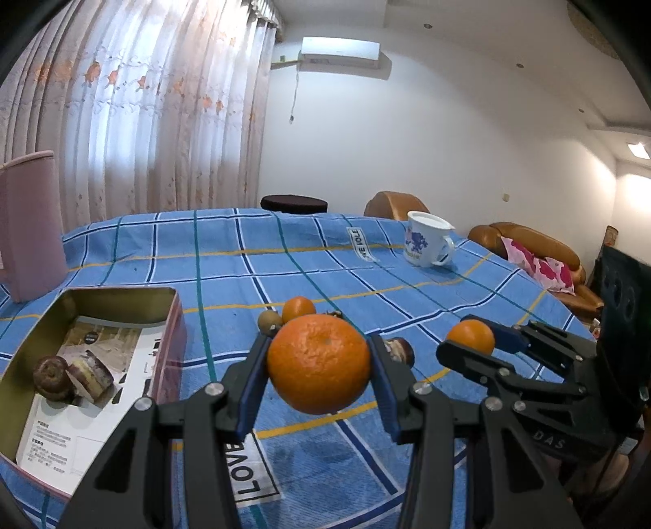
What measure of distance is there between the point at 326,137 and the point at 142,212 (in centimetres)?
193.9

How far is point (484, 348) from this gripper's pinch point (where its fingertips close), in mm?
112

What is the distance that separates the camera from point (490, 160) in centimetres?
211.2

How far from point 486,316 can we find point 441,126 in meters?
2.64

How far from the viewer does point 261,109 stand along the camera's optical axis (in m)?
2.02

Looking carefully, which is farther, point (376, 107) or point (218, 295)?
point (376, 107)

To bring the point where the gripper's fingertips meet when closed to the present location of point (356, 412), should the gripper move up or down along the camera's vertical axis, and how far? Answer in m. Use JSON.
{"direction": "down", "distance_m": 0.066}

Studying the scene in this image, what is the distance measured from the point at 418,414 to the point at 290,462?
0.10m

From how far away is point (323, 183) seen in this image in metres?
2.48

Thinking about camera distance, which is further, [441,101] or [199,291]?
[441,101]

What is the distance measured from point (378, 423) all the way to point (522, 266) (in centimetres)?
252.3

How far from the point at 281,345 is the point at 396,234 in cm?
50.7

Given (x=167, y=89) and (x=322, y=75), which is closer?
(x=167, y=89)

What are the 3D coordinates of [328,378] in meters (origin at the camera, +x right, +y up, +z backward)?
(0.004, -0.038, -0.089)

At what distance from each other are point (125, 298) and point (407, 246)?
49.2 cm

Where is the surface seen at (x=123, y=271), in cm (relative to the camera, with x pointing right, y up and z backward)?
(-30.2, 1.1, -29.8)

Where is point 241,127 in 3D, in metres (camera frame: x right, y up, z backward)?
(-0.675, 1.326, -1.828)

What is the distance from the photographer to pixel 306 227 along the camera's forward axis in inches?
18.38

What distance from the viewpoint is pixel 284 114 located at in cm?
218.6

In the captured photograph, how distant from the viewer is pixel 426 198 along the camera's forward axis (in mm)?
2407

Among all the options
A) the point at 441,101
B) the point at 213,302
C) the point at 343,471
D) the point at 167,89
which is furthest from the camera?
the point at 441,101

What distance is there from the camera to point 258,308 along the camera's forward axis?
27.5cm

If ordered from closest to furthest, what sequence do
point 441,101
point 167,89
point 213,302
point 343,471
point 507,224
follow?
1. point 343,471
2. point 213,302
3. point 167,89
4. point 441,101
5. point 507,224

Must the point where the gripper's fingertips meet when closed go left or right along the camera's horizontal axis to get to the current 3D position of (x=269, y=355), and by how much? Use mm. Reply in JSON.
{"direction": "left", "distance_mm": 21}

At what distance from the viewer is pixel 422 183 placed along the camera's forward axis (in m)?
2.35

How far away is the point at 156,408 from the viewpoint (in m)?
0.06

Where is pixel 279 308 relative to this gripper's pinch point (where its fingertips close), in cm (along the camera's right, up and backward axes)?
(-4.5, 0.0, -15.2)
